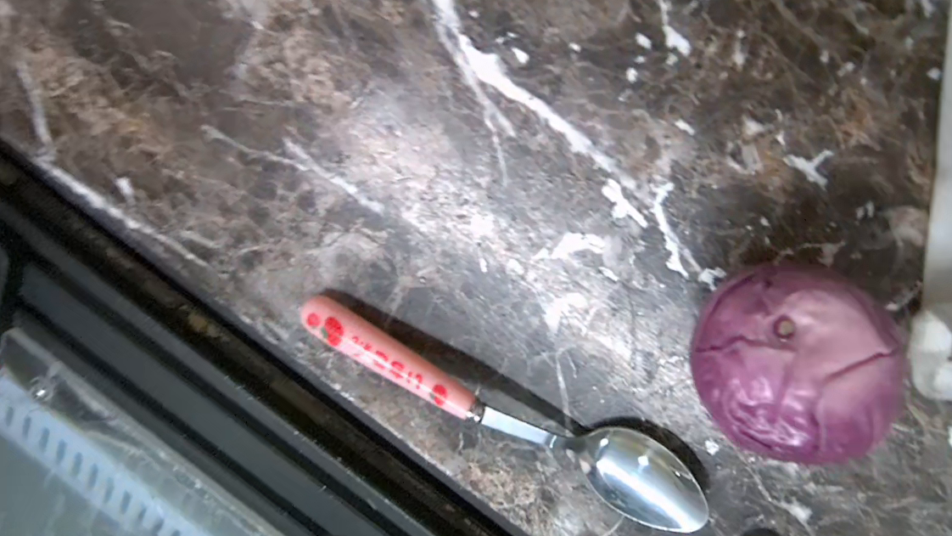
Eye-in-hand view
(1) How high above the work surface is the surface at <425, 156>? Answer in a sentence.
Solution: Its height is 0 millimetres.
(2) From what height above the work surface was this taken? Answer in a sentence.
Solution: It's 197 millimetres up.
